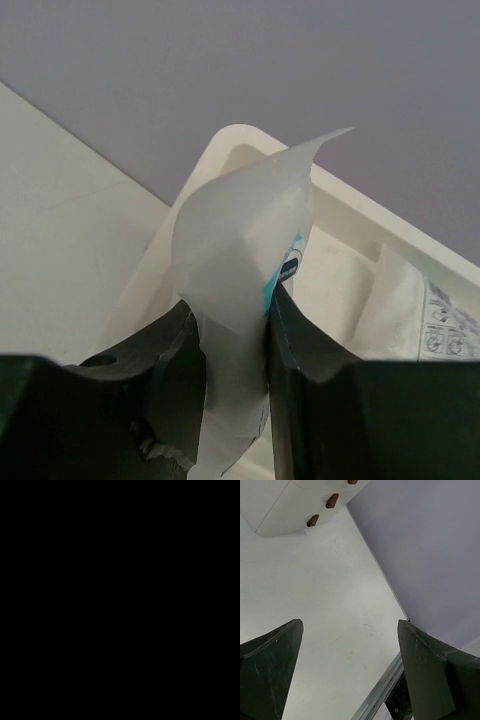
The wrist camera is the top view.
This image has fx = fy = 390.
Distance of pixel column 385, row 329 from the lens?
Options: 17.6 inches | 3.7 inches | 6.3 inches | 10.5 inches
10.5 inches

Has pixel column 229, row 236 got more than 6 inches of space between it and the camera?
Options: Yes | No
No

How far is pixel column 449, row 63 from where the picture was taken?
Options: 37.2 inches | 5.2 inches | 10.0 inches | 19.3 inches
10.0 inches

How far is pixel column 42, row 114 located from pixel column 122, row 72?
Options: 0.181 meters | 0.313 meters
0.181 meters

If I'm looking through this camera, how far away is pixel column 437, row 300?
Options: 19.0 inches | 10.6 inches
10.6 inches

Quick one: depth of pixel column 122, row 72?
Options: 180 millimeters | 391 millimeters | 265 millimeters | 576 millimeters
391 millimeters

